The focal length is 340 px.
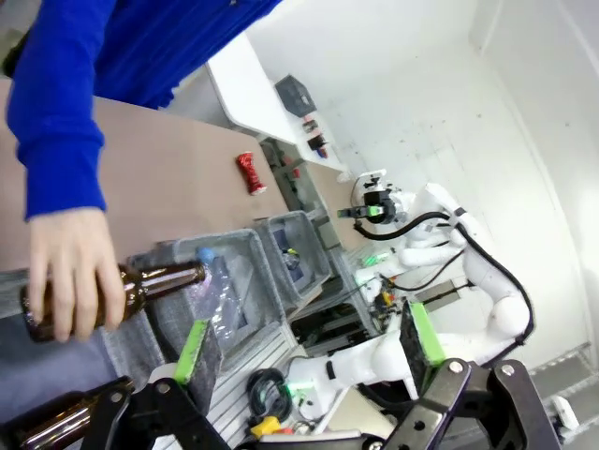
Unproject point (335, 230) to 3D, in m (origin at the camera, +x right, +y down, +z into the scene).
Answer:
(0.200, 0.000, 1.916)

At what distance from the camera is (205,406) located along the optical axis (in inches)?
4.26

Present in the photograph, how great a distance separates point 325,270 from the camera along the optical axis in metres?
1.06

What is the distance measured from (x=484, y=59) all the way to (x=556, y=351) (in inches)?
129.20

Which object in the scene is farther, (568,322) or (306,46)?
(568,322)

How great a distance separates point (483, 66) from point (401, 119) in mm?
1092

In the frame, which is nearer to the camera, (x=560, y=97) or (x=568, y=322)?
(x=560, y=97)

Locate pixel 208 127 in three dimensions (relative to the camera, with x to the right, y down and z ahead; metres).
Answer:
(-0.266, -0.298, 0.931)

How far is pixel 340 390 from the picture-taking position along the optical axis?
3.701ft

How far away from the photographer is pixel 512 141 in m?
2.88

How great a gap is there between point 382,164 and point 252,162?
2.57m

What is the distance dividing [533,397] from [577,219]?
3668 mm

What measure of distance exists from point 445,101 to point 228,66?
2.59 m

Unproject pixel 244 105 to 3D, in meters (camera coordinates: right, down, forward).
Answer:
(-0.219, -0.493, 1.274)

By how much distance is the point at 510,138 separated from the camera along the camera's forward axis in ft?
9.46

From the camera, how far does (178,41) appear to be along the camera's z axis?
594 millimetres

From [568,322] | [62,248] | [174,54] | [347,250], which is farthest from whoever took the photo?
[568,322]

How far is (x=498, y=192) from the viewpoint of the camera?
3006 mm

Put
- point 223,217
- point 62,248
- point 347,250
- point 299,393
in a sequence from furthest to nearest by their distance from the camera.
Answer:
point 347,250, point 299,393, point 223,217, point 62,248

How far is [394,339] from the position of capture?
859 millimetres

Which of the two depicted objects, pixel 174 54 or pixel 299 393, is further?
pixel 299 393

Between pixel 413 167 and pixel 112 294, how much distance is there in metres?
3.38

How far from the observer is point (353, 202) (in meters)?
2.52
